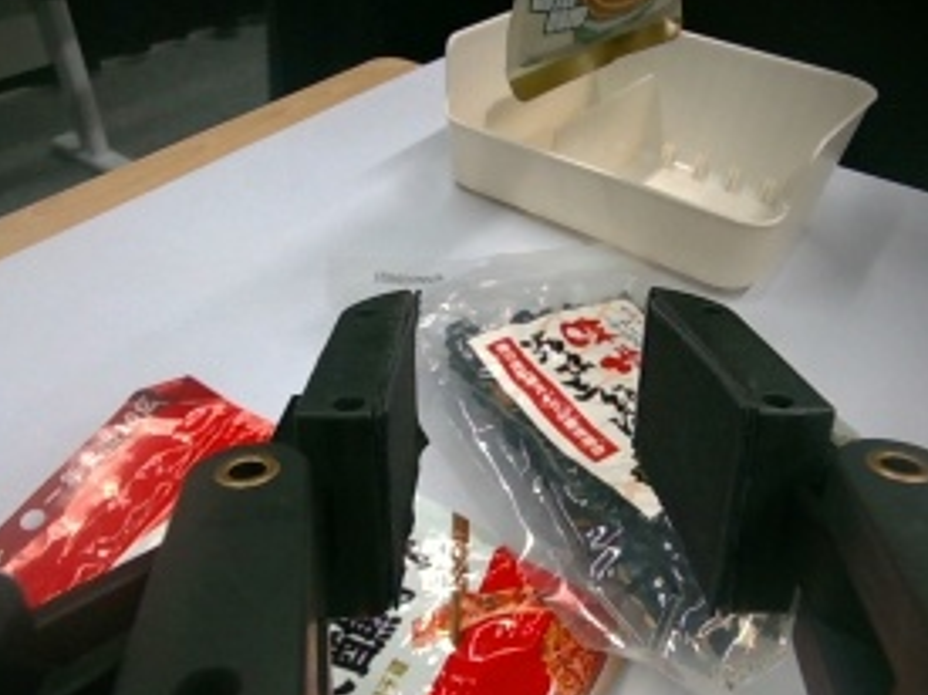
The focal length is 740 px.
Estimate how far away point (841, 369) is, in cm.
38.3
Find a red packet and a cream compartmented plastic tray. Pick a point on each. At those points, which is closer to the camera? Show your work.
Red packet: pixel (72, 531), depth ≈ 25.5 cm
Cream compartmented plastic tray: pixel (673, 156), depth ≈ 52.3 cm
Compare the depths: 25.5 < 52.3
Closer to the camera: red packet
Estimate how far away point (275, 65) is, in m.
1.523
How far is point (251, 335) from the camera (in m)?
0.372
